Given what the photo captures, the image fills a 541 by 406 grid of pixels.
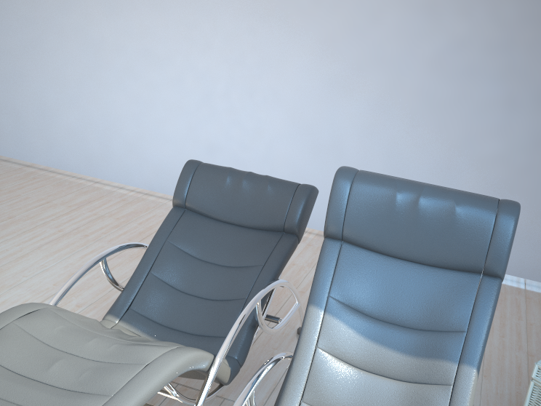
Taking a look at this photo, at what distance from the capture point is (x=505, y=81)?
175 inches

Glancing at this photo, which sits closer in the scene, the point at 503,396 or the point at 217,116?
the point at 503,396

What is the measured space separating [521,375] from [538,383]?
2.91 feet

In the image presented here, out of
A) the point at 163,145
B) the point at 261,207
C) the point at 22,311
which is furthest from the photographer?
the point at 163,145

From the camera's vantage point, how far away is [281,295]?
167 inches

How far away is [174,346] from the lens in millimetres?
2323

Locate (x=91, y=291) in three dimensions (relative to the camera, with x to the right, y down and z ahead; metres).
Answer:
(-1.09, 0.54, 4.02)

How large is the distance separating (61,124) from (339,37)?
2686 millimetres

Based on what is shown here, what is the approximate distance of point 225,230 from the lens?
337cm

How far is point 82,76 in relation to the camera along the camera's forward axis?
18.6 feet

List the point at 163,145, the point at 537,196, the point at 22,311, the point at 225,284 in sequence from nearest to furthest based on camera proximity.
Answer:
the point at 22,311 → the point at 225,284 → the point at 537,196 → the point at 163,145

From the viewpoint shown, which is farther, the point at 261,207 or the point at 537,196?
the point at 537,196

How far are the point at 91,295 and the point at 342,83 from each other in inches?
93.3

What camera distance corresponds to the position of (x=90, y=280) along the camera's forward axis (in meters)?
4.15

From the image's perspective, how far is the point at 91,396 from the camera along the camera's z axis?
78.3 inches

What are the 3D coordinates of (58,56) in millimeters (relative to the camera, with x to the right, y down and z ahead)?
(-1842, -1277, 5687)

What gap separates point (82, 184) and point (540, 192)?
3832 millimetres

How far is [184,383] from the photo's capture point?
3.24 metres

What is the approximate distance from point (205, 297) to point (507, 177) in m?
2.62

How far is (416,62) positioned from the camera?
4.63 m

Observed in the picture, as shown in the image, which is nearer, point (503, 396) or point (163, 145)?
point (503, 396)

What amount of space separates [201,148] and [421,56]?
1.97 m

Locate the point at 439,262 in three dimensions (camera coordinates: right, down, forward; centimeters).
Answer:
(66, 23, 249)
